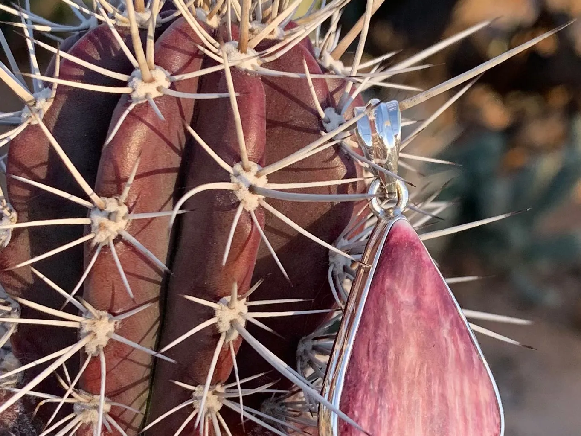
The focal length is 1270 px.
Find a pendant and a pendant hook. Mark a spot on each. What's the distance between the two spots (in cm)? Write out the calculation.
Pendant: pixel (404, 364), depth ≈ 16.1 cm
Pendant hook: pixel (382, 151), depth ≈ 16.4 cm
Difference in the image plane ≈ 2.8 cm
Depth difference = 16.4 - 16.1 = 0.3 cm
Distance = √(difference in the image plane² + depth difference²) = √(2.8² + 0.3²) = 2.8 cm
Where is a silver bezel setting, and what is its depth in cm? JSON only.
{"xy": [340, 378], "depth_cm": 16.0}
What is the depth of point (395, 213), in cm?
16.5
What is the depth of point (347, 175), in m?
0.17
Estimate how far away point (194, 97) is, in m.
0.16
